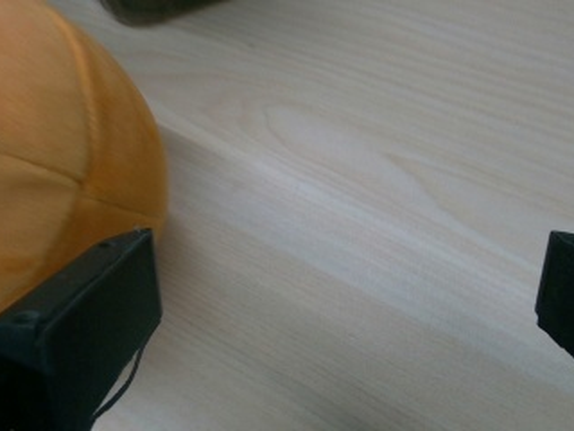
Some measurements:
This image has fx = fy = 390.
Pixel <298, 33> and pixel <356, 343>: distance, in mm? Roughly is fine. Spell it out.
one hundred ninety-one millimetres

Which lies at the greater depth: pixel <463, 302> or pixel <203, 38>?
pixel <203, 38>

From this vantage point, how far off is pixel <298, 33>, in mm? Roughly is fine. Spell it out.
two hundred forty-four millimetres

